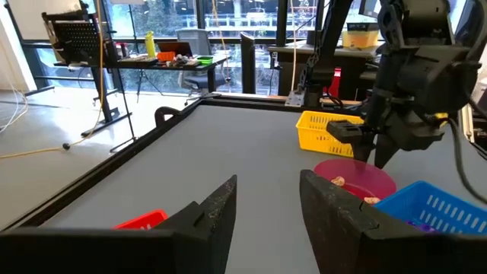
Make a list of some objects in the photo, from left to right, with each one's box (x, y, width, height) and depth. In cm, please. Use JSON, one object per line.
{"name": "black desk", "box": [10, 97, 477, 177], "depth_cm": 54.3}
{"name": "black desk", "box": [55, 56, 172, 81], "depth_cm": 310.8}
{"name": "red plastic basket", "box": [114, 209, 53, 21], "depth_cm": 29.5}
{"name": "yellow bottle", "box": [145, 31, 11, 27], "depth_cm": 245.3}
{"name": "orange box", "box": [158, 52, 18, 10], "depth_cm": 235.8}
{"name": "black laptop", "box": [158, 42, 35, 15], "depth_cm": 245.1}
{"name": "gray office chair", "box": [176, 29, 50, 66], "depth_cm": 335.9}
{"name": "green bowl", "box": [197, 56, 16, 9], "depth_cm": 235.4}
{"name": "blue plastic basket", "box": [375, 181, 112, 53], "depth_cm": 34.2}

